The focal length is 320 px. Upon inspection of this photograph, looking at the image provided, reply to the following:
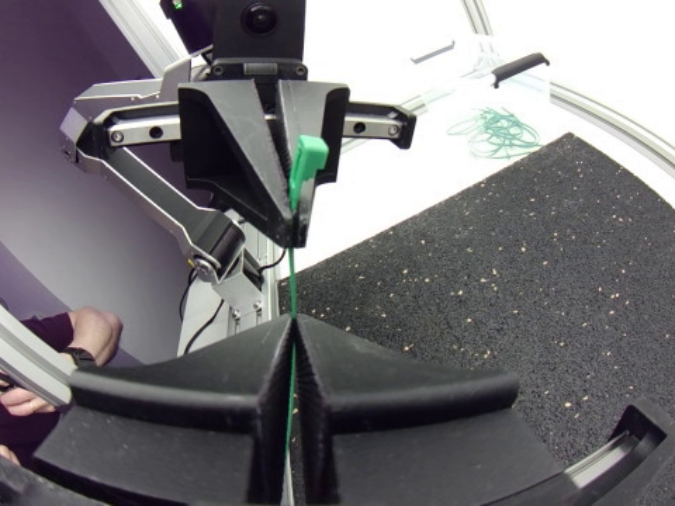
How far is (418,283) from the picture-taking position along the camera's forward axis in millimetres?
399

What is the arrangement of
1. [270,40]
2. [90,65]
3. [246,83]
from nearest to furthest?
[246,83] < [270,40] < [90,65]

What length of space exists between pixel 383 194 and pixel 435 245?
7.46 inches

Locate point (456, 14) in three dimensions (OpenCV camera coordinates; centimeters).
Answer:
(32.8, -59.5, 60.8)

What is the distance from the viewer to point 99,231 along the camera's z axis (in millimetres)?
1264

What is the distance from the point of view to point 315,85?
120mm

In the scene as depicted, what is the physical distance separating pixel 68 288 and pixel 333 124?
1407mm

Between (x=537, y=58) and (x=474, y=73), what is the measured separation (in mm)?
287

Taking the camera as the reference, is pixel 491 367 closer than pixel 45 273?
Yes

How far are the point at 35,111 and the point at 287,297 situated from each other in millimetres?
1728

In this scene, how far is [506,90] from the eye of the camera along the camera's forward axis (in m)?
0.41

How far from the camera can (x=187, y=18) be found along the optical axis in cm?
15.6

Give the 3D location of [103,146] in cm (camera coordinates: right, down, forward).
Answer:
(-10.9, -5.0, 11.5)

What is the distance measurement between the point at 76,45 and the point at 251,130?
265.7 centimetres

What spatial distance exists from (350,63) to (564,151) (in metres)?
0.51

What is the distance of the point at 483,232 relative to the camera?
0.40 m

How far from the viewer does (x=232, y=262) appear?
16.77 inches

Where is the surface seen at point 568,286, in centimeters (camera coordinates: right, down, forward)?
(26.3, 4.0, 29.1)

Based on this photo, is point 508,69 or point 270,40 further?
point 508,69

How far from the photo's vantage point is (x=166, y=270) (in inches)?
66.23

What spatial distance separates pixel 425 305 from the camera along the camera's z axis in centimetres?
37.1

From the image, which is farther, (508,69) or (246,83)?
(508,69)

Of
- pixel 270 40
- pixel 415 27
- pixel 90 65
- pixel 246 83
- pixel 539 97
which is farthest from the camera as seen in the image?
pixel 90 65
